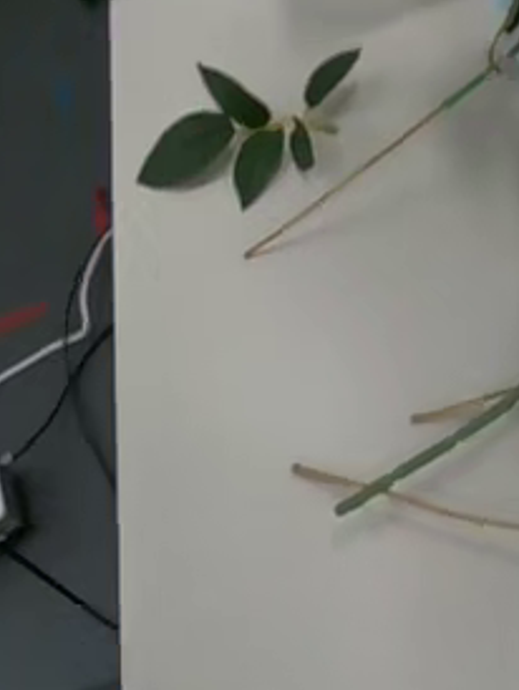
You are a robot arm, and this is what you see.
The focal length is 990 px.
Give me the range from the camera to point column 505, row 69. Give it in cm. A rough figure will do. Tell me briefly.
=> Seen from the camera, point column 505, row 69 lies at a depth of 58 cm.
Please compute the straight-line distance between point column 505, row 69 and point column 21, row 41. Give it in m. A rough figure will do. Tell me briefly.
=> The straight-line distance between point column 505, row 69 and point column 21, row 41 is 1.98 m.
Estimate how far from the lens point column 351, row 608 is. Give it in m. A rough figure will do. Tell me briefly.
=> The estimated depth of point column 351, row 608 from the camera is 0.44 m.
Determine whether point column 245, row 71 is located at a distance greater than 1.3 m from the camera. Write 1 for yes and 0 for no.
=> 0
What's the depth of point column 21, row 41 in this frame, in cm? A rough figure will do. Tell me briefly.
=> Relative to the camera, point column 21, row 41 sits at a depth of 236 cm.
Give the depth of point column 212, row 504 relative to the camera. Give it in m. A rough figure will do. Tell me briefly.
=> Along the camera's viewing axis, point column 212, row 504 is 0.50 m out.
